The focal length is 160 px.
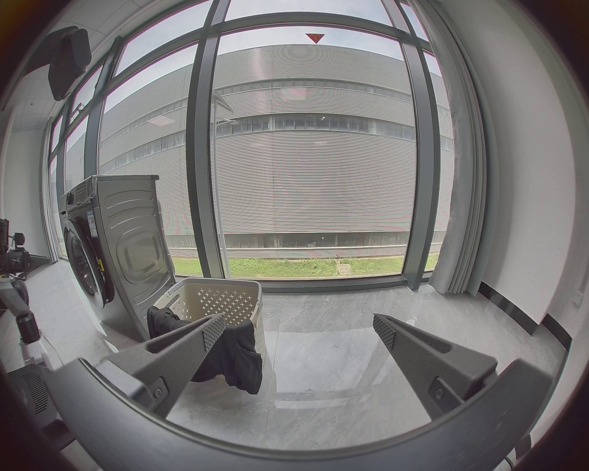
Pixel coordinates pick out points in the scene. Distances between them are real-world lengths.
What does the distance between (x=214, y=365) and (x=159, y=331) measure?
0.639 ft

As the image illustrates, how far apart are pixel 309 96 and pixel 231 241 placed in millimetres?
1077

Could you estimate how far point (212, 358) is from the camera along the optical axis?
0.361 metres

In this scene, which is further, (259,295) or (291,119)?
(291,119)

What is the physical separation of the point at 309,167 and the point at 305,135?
0.196m

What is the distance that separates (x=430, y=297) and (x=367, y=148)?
3.680 feet

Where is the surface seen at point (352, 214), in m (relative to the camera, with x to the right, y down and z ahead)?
(0.379, -0.136, 1.009)

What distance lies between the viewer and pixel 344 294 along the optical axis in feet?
3.419

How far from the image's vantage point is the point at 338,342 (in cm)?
67.2

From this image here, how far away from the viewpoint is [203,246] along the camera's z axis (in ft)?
2.965

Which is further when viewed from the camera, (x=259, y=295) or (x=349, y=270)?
(x=349, y=270)

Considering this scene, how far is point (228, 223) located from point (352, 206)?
82.5cm

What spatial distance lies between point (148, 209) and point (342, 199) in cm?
111.2

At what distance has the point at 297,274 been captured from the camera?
1.133m

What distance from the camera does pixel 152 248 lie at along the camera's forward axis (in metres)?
0.659

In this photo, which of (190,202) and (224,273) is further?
(224,273)

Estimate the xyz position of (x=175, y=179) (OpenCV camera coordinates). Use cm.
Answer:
(-83.9, -39.2, 92.2)

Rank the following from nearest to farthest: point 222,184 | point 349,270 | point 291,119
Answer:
point 291,119 → point 222,184 → point 349,270

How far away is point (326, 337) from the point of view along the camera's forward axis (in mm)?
707

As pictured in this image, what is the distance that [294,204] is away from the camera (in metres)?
0.991

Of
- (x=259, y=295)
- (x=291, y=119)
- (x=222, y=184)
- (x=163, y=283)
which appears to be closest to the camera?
(x=259, y=295)

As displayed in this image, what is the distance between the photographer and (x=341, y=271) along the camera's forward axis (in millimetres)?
1130

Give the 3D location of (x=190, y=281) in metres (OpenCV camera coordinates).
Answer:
(-0.449, 0.201, 0.599)
